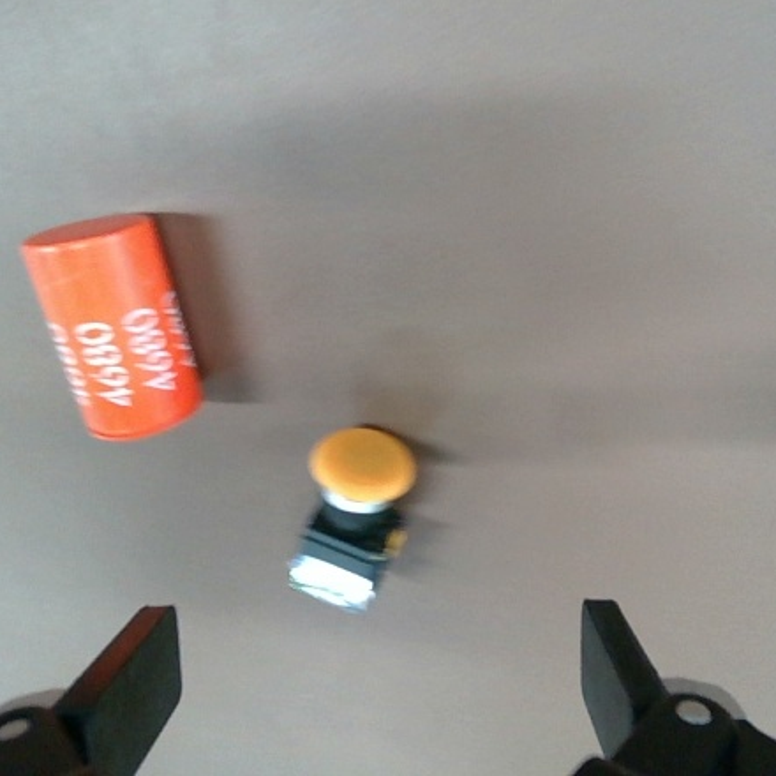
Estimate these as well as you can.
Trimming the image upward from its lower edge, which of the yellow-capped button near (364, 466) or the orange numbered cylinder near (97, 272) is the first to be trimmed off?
the yellow-capped button

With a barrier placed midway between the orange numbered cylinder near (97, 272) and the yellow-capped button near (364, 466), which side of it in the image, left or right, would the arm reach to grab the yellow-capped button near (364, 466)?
right

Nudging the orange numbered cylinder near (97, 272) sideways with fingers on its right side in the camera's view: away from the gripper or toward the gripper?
away from the gripper

